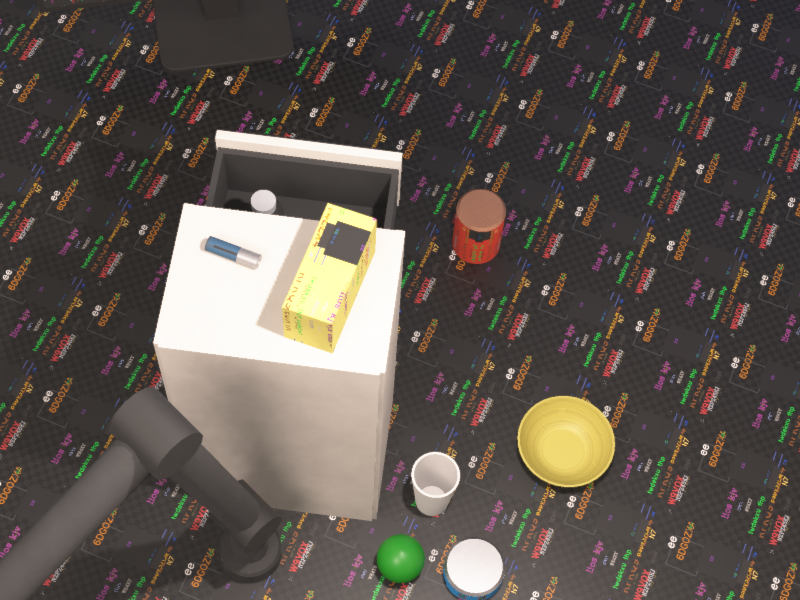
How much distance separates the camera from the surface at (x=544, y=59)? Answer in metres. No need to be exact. Depth: 2.6 m.
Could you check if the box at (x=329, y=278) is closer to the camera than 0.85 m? no
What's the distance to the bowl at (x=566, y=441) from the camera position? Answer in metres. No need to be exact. Close to 2.2 m.
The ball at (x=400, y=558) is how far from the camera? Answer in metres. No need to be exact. 2.1 m from the camera.
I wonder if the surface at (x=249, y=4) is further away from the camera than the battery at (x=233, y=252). yes
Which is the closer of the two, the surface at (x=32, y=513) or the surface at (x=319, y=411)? The surface at (x=319, y=411), it seems.
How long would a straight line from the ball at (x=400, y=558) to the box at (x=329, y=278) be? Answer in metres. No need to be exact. It comes to 0.6 m.
